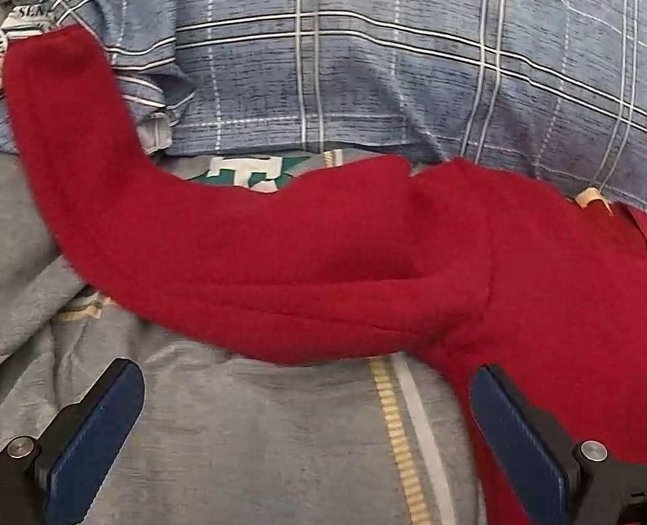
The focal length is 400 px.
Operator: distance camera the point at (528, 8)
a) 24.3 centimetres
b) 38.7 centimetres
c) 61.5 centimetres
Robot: a) 24.3 centimetres
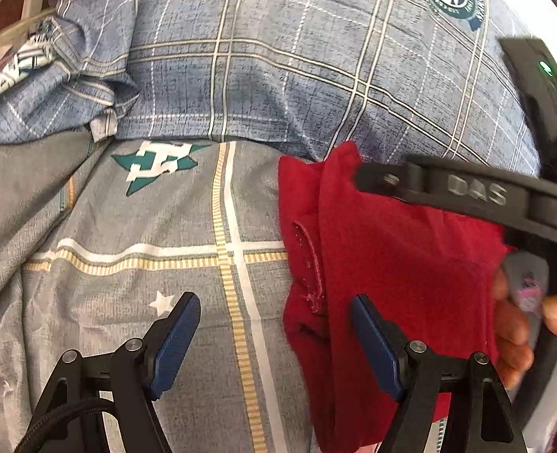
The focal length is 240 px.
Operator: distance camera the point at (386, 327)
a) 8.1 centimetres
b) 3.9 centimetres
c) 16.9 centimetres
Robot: a) 8.1 centimetres
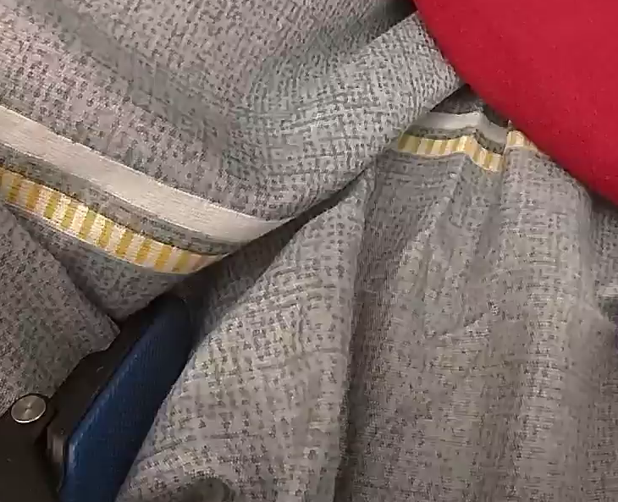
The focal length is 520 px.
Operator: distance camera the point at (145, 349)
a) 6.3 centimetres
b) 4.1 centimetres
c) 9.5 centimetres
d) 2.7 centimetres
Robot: c) 9.5 centimetres
